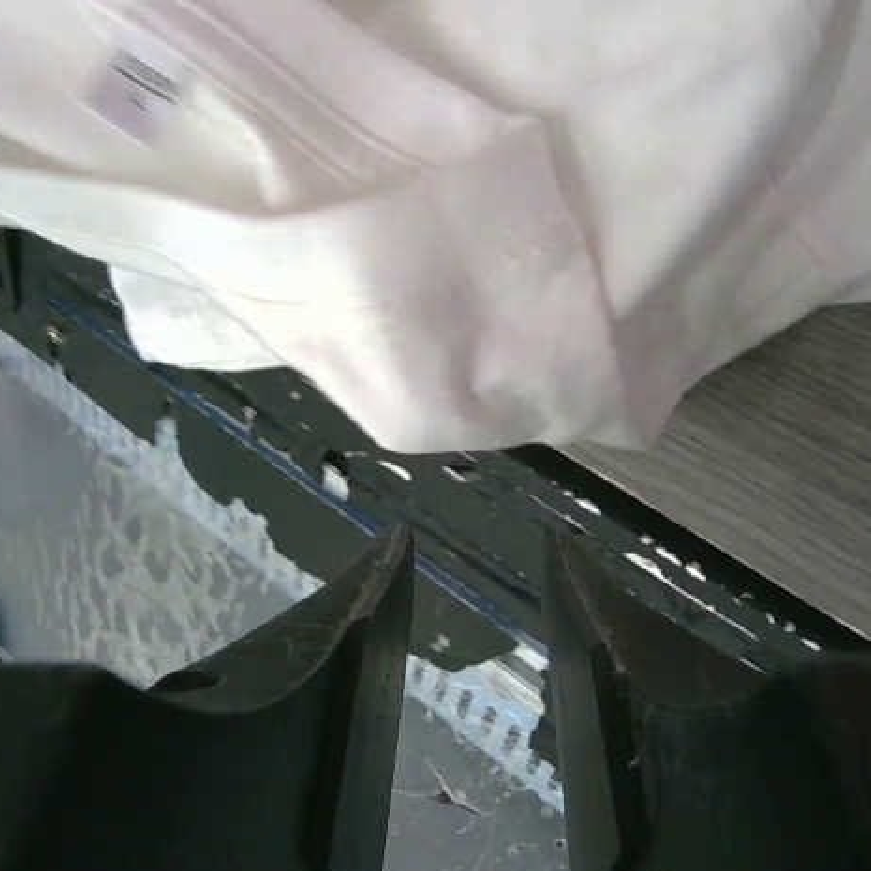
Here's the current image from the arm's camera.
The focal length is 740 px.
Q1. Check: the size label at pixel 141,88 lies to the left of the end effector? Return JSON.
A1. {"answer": true}

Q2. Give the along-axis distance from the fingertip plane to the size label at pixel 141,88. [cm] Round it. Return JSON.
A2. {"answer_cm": 6}

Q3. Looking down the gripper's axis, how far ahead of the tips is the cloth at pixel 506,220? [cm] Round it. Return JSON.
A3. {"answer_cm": 4}

